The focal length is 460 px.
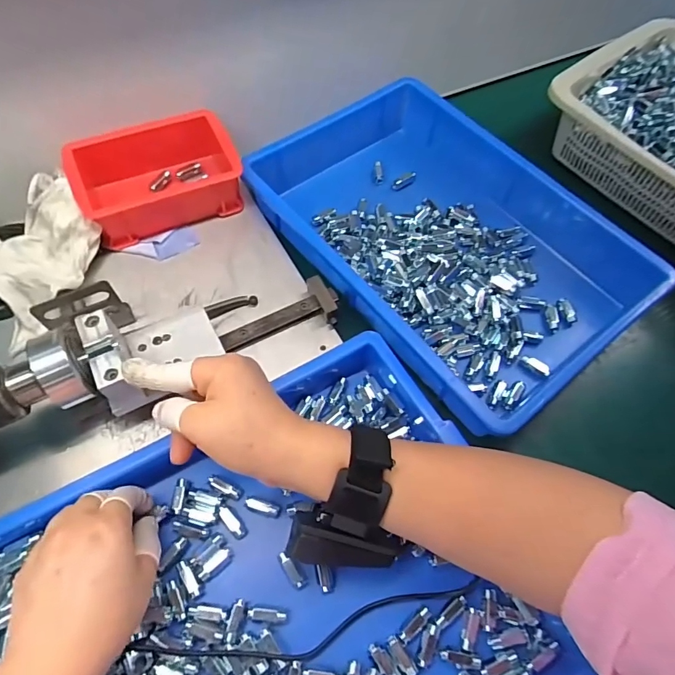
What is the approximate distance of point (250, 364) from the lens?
1.020 ft

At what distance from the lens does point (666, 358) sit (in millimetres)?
486

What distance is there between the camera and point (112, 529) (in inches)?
10.96

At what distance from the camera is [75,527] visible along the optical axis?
277mm

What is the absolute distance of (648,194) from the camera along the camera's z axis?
49.3cm

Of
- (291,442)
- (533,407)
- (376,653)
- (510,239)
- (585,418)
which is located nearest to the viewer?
(291,442)

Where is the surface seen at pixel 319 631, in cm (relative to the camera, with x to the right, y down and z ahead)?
(-1.3, 21.3, 32.5)

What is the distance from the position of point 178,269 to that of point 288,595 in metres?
0.30

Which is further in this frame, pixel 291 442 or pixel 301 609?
pixel 301 609

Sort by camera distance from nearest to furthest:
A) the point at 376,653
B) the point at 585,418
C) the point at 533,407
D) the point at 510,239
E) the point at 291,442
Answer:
the point at 291,442
the point at 376,653
the point at 533,407
the point at 585,418
the point at 510,239

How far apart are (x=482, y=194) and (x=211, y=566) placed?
1.512 feet

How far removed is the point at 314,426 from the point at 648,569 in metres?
0.20

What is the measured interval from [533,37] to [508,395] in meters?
0.55

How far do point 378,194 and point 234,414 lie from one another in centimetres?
34.9

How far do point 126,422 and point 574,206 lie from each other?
0.47 meters

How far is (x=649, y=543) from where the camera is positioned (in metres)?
0.24

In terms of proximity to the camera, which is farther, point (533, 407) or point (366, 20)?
point (366, 20)

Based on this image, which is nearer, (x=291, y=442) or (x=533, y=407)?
(x=291, y=442)

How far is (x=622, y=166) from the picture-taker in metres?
0.50

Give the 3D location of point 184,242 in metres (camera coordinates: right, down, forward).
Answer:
(-0.153, -0.094, 0.460)

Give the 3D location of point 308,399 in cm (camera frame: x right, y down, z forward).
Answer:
(-2.6, 5.5, 40.3)

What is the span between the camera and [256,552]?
354mm

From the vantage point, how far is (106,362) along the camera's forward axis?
1.041 ft
